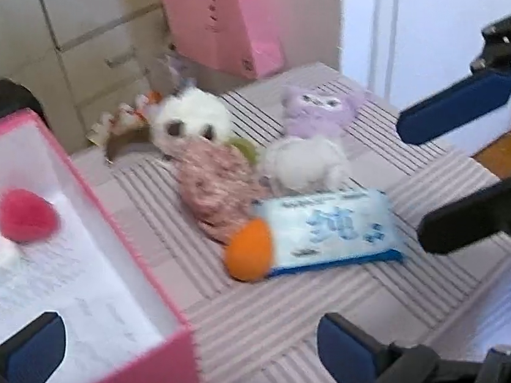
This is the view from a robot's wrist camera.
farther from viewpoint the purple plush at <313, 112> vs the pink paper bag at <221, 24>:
the pink paper bag
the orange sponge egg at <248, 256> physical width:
39 mm
